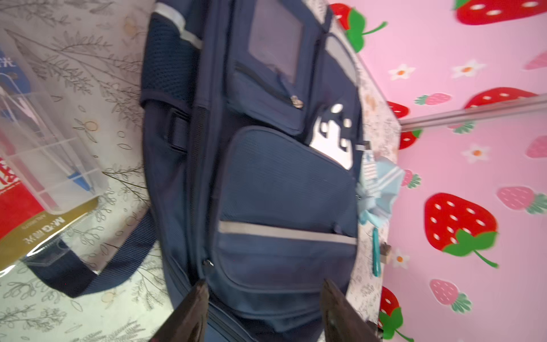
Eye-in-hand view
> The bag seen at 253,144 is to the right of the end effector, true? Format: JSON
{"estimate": false}
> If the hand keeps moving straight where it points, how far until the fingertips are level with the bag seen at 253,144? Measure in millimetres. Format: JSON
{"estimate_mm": 133}
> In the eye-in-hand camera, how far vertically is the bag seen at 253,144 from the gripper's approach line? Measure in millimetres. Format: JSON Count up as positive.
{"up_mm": 29}
